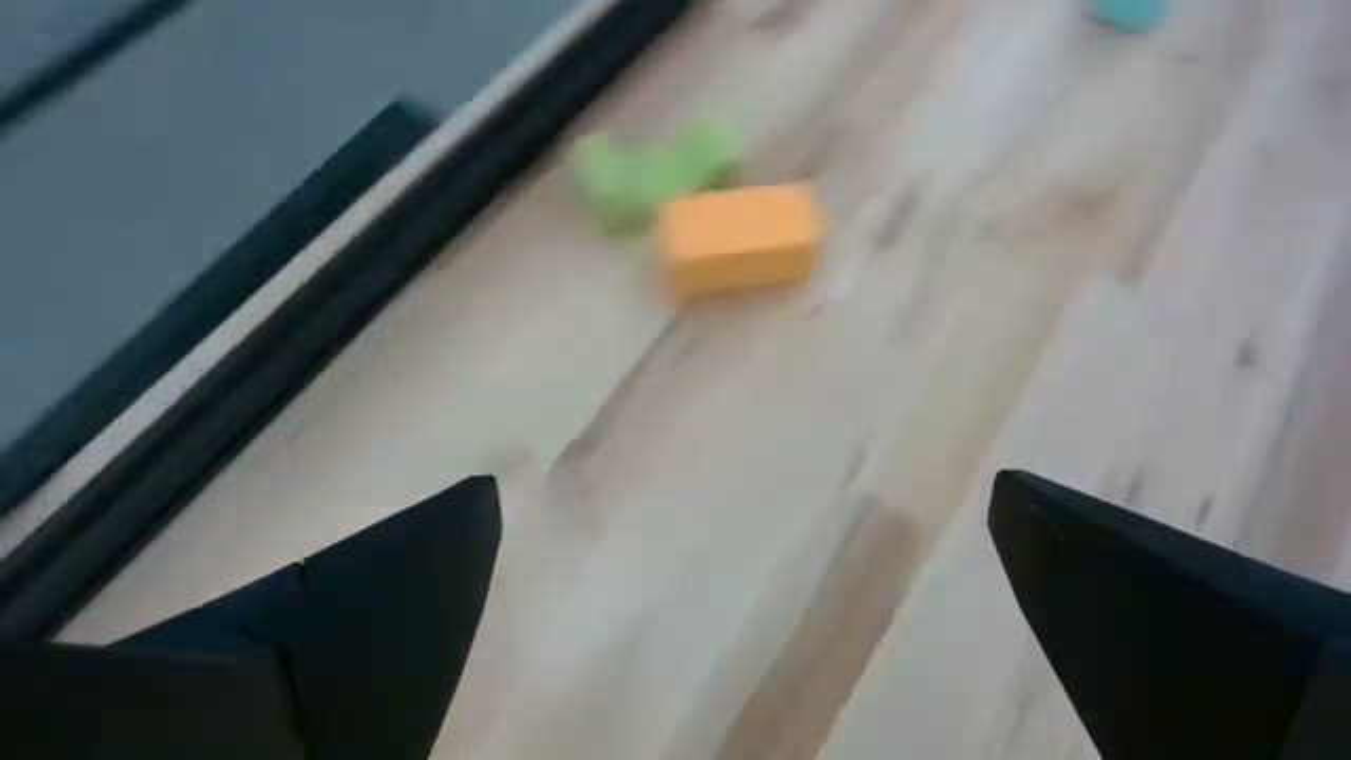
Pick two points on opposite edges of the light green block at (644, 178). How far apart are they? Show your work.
True span ≈ 7.1 cm
Endpoints: (580, 186), (737, 169)
Span in the image = √((737 − 580)² + (186 − 169)²) = 158 px
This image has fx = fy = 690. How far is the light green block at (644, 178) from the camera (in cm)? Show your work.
Distance = focal length × true span / span in the image = 690 × 7.1 / 158 = 31.0 cm
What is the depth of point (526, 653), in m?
0.231
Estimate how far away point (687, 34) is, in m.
0.340
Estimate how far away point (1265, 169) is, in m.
0.332
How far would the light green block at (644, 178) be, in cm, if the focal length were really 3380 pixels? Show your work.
Distance = focal length × true span / span in the image = 3380 × 7.1 / 158 = 151.9 cm
